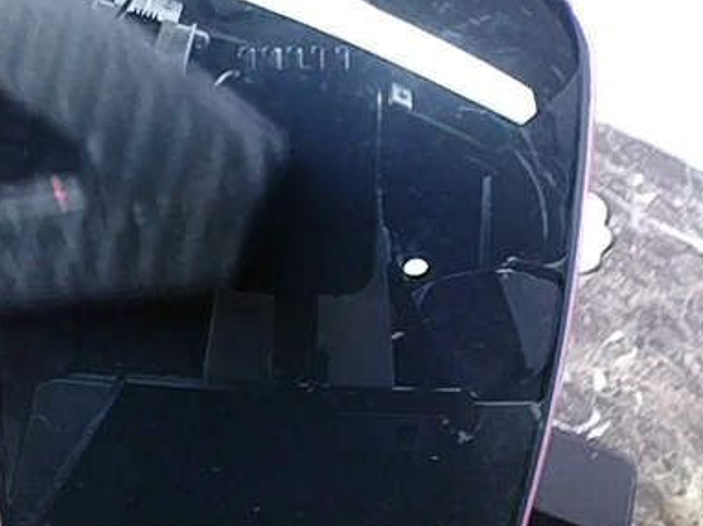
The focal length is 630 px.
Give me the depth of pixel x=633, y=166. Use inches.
Around 22.1 inches.

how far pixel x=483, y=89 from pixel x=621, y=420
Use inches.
Roughly 14.0 inches.

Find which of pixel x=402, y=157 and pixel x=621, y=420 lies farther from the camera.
Pixel x=621, y=420 is the farther one.

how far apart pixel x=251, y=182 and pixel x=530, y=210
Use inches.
Roughly 1.3 inches in a straight line.

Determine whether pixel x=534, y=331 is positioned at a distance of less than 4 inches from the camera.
Yes

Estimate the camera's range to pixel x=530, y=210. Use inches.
Looks like 2.8 inches.

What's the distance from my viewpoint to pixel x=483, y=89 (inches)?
The depth is 2.7 inches.

